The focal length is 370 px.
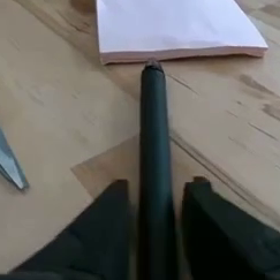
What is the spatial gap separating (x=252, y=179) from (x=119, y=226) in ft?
0.176

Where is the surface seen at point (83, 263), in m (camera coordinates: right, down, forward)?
(-0.009, 0.020, 0.061)

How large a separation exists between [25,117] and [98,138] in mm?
26

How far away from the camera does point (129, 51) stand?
14.9cm

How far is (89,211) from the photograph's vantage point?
0.082 meters

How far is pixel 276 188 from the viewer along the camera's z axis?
0.367 feet

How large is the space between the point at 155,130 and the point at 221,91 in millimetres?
39

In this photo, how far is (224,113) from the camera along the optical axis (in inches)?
5.25

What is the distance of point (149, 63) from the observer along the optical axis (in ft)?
0.466

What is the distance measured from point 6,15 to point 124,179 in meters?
0.109

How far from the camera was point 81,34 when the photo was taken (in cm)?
16.4

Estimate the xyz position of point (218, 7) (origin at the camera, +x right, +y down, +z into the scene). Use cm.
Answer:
(3.7, -6.3, 17.9)

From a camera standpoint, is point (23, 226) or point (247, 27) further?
point (247, 27)

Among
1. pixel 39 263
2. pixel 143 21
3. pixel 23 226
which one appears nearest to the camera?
pixel 39 263

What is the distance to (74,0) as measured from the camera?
0.185 meters

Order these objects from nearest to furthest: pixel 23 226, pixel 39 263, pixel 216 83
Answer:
pixel 39 263
pixel 23 226
pixel 216 83

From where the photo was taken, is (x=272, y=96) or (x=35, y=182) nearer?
(x=35, y=182)

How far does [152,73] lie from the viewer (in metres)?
0.137

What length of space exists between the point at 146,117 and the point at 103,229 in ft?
0.183

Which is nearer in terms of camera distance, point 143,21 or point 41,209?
point 41,209

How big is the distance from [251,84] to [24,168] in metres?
0.090

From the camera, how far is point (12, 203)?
10.2 centimetres

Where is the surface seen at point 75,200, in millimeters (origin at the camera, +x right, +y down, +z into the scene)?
(-18, 17, 104)
